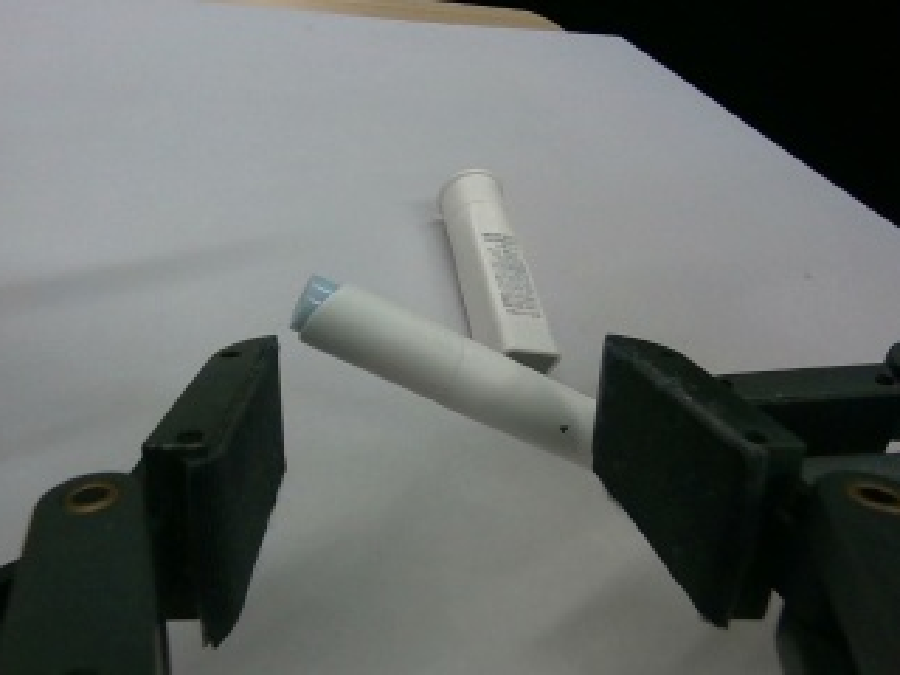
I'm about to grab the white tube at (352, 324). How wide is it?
I'd estimate 0.5 inches.

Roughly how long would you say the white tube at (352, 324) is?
That's around 2.0 inches.

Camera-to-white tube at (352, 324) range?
Roughly 4.0 inches.

